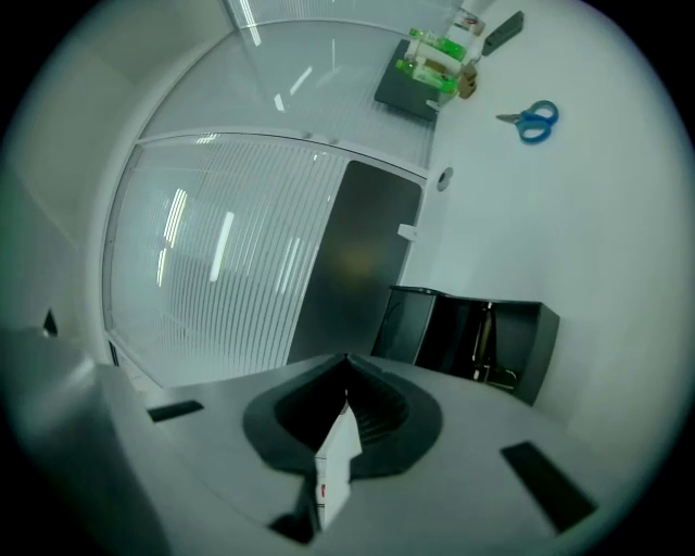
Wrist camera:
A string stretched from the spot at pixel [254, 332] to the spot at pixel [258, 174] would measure 526 mm.
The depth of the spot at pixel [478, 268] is 204 mm.
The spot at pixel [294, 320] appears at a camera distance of 492 mm.
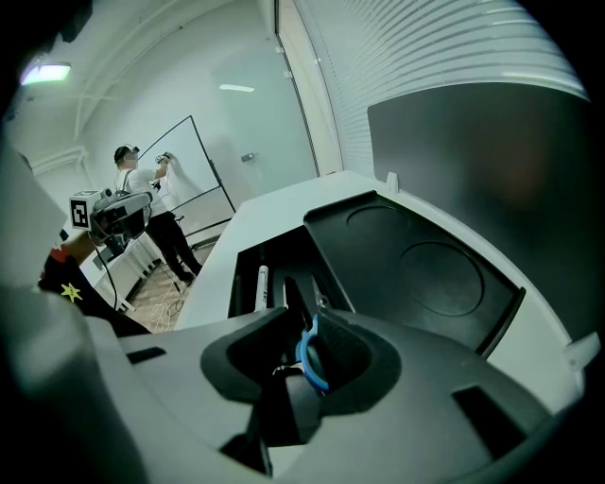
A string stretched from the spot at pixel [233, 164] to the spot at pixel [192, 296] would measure 1837 mm.
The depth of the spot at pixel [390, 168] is 350 mm.
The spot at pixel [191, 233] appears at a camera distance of 1899 mm.
